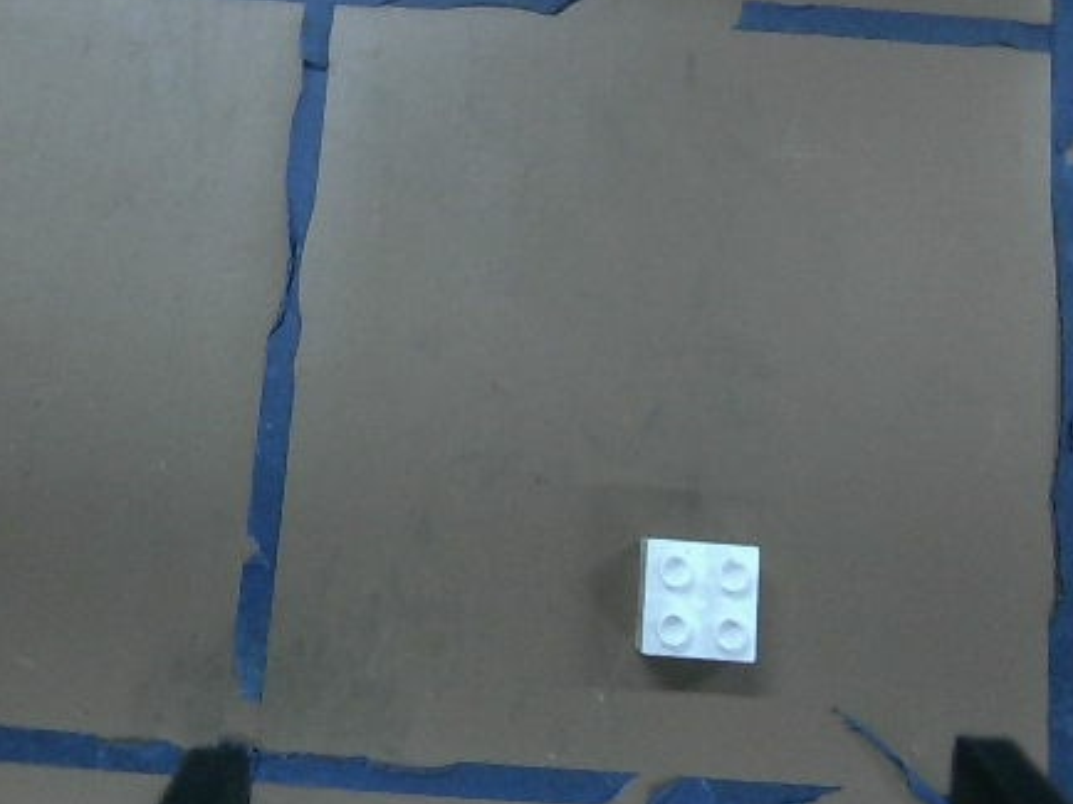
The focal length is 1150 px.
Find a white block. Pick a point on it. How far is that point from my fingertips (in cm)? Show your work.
Where the fingertips would meet: at (594, 770), depth: about 16.0 cm
White block: at (698, 585), depth: about 31.8 cm
Ahead = object depth - fingertip depth = 31.8 - 16.0 = 15.8 cm
Right of the fingertips: about 4.0 cm
Down from the fingertips: about 0.6 cm
Straight-line distance = sqrt(ahead^2 + right^2 + down^2) = sqrt(15.8^2 + 4.0^2 + 0.6^2) = 16.3 cm
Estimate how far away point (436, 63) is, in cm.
36.4
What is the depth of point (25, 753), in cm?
33.1
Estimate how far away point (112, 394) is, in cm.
34.8
